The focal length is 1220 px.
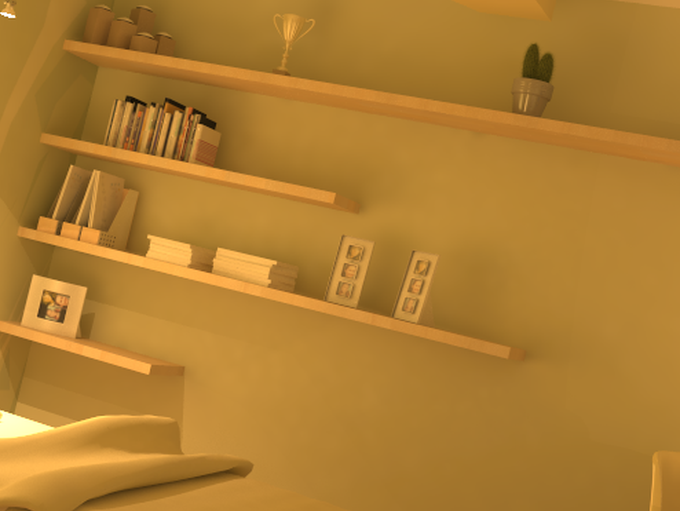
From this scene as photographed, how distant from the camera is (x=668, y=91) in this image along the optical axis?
14.7 feet

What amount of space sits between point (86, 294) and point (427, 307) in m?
1.44

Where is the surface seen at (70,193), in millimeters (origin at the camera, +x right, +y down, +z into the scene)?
(-1124, -259, 5025)

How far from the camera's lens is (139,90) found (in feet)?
17.1

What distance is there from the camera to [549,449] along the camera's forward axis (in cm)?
449

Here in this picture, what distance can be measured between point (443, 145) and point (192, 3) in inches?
50.6

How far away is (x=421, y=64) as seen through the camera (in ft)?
15.7

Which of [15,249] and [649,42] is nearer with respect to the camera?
[649,42]

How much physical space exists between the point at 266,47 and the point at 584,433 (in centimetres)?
198

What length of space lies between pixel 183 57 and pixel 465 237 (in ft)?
4.77

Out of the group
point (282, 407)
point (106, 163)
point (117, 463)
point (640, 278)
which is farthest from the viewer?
point (106, 163)

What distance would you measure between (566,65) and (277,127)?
3.81 ft

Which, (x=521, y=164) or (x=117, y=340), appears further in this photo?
(x=117, y=340)

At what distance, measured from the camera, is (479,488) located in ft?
14.9

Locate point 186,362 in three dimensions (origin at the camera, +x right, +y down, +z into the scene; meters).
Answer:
(-0.63, 0.44, 4.99)

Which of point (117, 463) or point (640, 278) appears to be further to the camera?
point (640, 278)

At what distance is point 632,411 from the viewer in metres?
4.42

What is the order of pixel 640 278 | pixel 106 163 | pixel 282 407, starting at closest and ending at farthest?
pixel 640 278 < pixel 282 407 < pixel 106 163

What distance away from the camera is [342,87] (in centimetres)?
457

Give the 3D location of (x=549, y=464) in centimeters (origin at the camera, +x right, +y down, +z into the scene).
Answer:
(75, 75, 448)

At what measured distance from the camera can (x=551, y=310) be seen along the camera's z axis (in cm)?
454

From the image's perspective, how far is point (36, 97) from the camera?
4.89 meters

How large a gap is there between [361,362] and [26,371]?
153 centimetres
